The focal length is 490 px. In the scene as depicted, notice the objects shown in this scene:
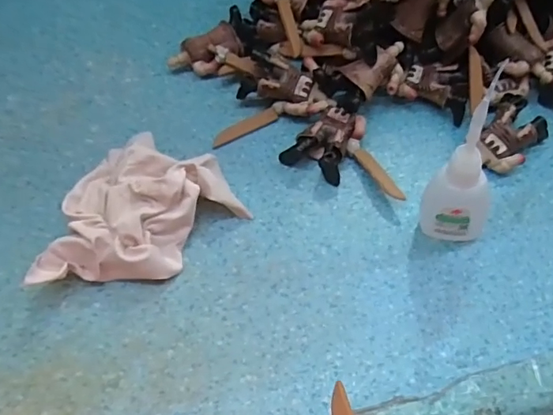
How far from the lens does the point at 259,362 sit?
0.24m

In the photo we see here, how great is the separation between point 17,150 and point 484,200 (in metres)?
0.27

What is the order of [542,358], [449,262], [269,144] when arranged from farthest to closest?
1. [269,144]
2. [449,262]
3. [542,358]

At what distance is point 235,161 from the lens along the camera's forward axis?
303mm

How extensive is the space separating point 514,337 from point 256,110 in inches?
8.03

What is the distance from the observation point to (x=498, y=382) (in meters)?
0.23

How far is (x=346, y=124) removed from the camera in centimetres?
29.5

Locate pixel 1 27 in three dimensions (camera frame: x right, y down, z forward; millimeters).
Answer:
(-187, -125, 369)

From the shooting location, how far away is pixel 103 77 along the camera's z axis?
1.119ft

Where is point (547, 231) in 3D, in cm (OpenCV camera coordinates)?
(15.4, 1.4, 26.3)

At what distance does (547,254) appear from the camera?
0.26 meters

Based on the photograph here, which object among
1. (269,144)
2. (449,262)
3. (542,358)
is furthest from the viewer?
(269,144)

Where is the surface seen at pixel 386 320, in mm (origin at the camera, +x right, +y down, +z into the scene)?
(56, 58, 247)

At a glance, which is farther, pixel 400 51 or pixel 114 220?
pixel 400 51

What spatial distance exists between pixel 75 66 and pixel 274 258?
193 mm

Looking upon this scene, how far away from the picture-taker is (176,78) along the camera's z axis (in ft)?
1.11

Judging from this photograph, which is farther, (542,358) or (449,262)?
(449,262)

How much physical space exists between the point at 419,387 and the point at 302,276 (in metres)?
0.08

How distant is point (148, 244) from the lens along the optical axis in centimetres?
25.7

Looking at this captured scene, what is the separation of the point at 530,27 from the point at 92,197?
283 mm

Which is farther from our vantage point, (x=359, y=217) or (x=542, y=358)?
(x=359, y=217)

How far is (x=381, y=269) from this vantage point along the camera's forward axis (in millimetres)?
262

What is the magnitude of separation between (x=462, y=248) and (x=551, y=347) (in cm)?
6.7
